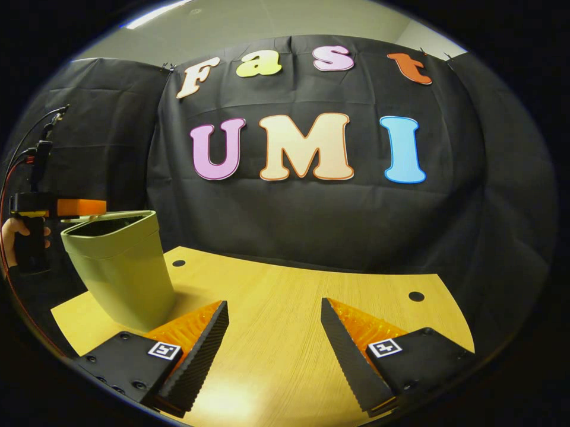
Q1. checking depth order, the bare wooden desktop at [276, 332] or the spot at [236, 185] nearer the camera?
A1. The bare wooden desktop at [276, 332]

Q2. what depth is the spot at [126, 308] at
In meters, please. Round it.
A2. Roughly 0.24 m

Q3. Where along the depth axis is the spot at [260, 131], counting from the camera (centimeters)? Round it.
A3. Roughly 74 cm

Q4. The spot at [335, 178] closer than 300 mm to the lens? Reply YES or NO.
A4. NO

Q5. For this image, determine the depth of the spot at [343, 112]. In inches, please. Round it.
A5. Roughly 25 in

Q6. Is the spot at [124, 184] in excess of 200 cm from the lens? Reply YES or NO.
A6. NO

